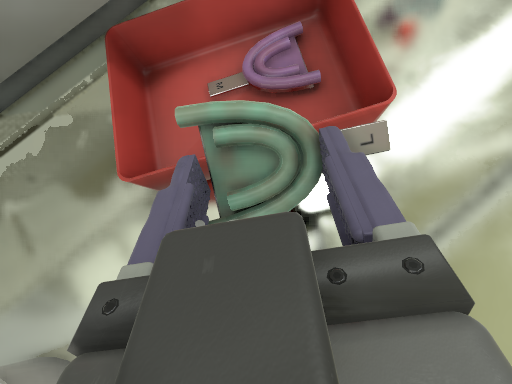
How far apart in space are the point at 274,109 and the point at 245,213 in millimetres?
61

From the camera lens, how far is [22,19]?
11.06 inches

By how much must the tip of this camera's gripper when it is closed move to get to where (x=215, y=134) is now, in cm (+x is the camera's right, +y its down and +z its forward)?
(-2.5, -1.5, -0.6)

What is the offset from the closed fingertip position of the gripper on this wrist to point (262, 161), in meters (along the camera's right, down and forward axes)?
(0.001, -0.001, 0.002)

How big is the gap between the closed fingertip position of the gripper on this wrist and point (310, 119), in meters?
0.136

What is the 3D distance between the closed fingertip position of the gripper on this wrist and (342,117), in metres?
0.088

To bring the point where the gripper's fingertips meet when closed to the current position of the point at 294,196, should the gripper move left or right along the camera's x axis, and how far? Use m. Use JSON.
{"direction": "right", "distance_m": 0.019}

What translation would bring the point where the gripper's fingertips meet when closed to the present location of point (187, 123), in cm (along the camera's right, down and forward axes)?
(-4.1, -2.1, -0.4)

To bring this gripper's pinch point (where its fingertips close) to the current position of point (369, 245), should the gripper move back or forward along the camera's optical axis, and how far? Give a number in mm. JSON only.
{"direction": "back", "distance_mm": 86}

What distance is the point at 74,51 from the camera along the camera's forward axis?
0.344 metres

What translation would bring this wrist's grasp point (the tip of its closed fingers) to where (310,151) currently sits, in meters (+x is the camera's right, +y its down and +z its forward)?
(0.027, -0.005, -0.009)

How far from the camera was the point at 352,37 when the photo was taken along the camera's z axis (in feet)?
0.803

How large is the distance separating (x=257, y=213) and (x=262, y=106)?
0.196 ft

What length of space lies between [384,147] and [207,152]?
103 mm

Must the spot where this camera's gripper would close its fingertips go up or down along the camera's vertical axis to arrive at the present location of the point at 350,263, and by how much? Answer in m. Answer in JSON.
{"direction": "down", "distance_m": 0.035}

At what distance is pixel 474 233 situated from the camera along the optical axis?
8.77 inches

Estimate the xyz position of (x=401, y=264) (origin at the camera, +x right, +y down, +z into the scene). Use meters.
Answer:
(0.035, 0.017, 0.065)

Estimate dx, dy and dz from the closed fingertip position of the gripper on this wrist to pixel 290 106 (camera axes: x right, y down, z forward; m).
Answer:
(0.033, -0.070, 0.120)

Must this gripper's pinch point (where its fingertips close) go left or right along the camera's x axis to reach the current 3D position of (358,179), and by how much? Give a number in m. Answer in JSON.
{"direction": "right", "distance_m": 0.037}

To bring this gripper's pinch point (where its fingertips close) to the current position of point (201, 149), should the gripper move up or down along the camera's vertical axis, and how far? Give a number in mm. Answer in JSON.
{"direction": "up", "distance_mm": 27}
